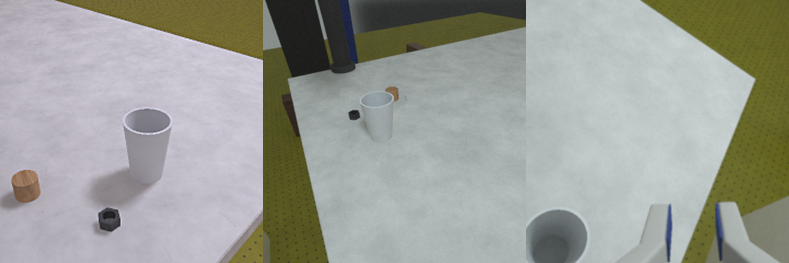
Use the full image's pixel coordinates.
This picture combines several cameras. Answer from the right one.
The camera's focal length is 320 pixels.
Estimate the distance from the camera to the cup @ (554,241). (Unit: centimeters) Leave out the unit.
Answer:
41.6
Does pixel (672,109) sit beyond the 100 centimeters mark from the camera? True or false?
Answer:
false
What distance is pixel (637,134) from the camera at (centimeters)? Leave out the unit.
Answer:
52.7
